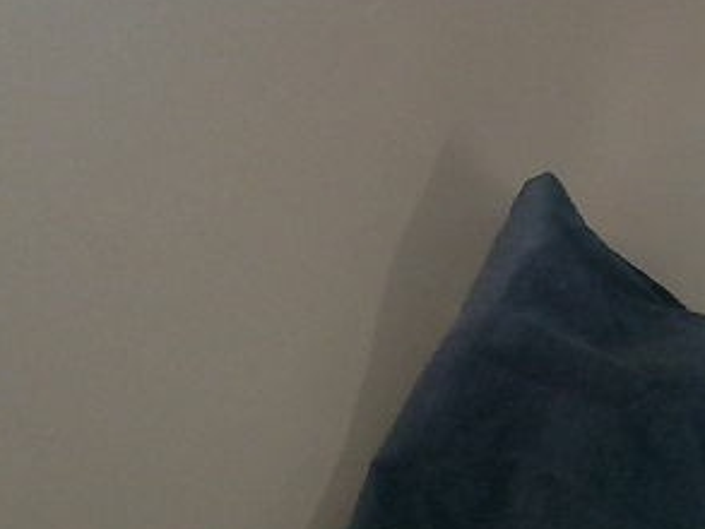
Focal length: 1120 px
Prompt: Let me know the depth of the spot at (160, 292). Use centimeters.
Response: about 28.1 centimetres

Prompt: If I drew a straight line from the spot at (566, 128) to the spot at (160, 292), how long would it be? Use centimeters.
Response: about 13.6 centimetres

Prompt: How far away does the spot at (251, 405) sit from the point where this was shot? Use centimeters.
Response: about 28.1 centimetres

